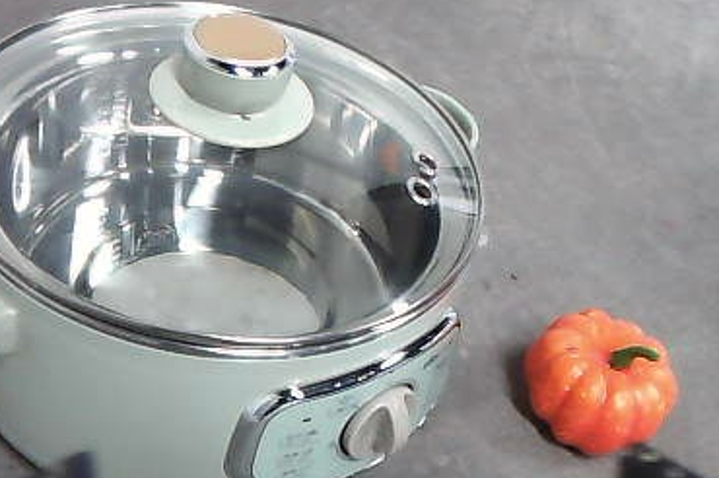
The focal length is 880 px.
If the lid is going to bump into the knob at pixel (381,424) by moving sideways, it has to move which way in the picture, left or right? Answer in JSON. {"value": "right"}
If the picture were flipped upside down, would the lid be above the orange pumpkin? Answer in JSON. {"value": "no"}
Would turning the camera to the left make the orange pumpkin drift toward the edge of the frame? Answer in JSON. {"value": "yes"}
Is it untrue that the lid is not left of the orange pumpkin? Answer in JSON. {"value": "yes"}
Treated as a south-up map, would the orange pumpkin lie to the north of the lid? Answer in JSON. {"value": "yes"}
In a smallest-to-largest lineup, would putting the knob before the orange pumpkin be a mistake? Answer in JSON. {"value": "no"}
